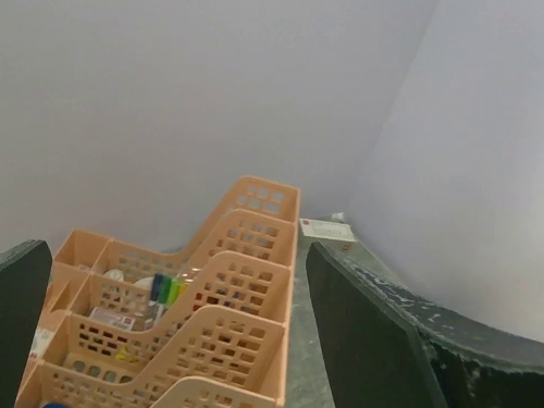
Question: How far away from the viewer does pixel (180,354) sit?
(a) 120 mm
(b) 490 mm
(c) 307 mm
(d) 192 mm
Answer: (b) 490 mm

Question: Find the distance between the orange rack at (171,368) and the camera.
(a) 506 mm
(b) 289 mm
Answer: (a) 506 mm

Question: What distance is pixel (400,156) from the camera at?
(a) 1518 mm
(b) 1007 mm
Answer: (b) 1007 mm

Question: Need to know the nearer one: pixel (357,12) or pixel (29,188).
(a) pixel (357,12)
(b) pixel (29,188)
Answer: (b) pixel (29,188)

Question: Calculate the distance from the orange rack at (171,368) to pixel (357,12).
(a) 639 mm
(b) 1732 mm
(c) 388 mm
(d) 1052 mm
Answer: (a) 639 mm

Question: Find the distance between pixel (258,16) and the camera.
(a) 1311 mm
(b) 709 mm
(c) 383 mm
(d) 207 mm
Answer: (b) 709 mm

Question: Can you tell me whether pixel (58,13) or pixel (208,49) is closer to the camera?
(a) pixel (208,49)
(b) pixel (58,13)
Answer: (b) pixel (58,13)

